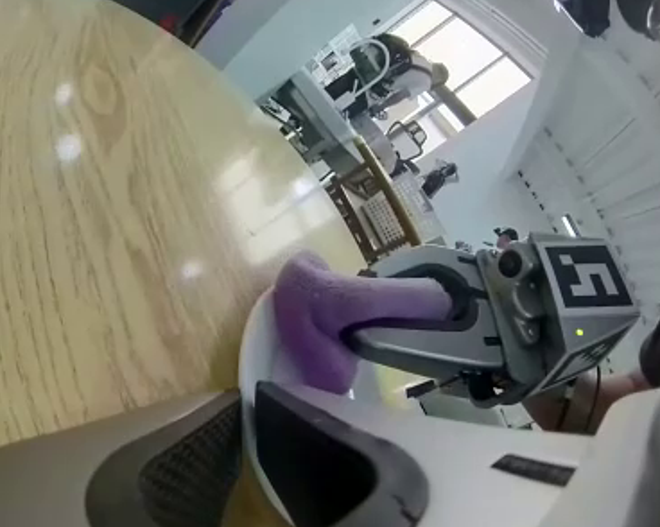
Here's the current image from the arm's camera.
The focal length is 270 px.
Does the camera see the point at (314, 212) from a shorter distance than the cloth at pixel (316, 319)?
Nope
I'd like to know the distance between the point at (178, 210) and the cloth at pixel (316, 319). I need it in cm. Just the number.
9.9
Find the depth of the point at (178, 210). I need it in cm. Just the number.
13.4
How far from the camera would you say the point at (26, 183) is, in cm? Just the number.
6.0
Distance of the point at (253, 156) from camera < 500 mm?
Yep
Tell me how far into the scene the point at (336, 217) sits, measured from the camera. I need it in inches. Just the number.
15.6
